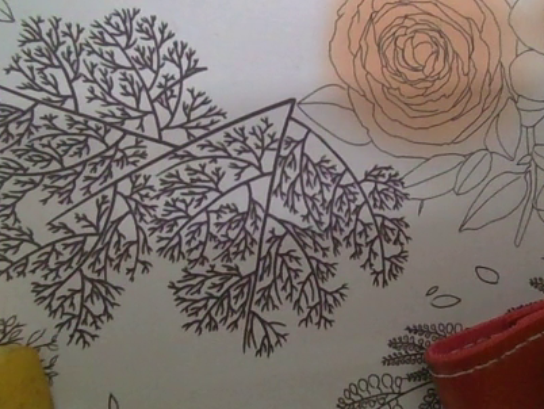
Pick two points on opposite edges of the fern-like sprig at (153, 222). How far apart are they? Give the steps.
Actual size ≈ 5.0 cm
Opposite edges: (68, 345), (228, 116)
Size in pixels = √((228 - 68)² + (345 - 116)²) = 279 px
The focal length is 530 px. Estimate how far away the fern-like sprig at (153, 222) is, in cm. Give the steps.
Depth = focal length × actual size / size in pixels = 530 × 5.0 / 279 = 9.5 cm
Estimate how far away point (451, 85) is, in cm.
10.7
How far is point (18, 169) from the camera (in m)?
0.093
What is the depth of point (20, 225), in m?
0.093
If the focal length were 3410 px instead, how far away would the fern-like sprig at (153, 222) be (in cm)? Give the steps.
Depth = focal length × actual size / size in pixels = 3410 × 5.0 / 279 = 61.1 cm
